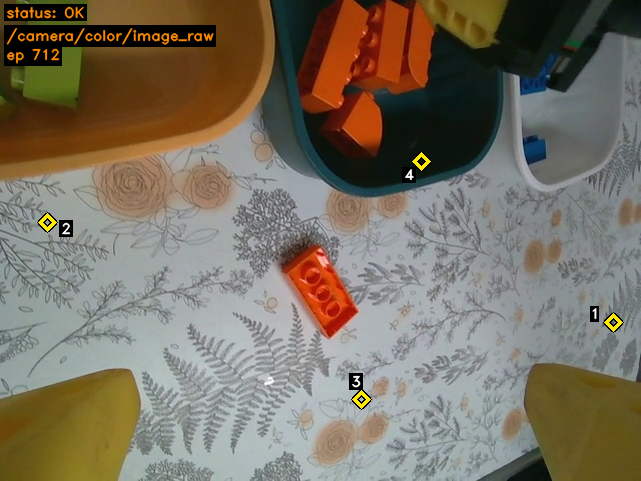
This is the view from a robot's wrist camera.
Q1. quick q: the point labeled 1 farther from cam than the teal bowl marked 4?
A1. Yes.

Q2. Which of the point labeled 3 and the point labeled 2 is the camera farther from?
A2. The point labeled 3.

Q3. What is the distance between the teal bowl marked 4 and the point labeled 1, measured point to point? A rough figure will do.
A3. 49 centimetres.

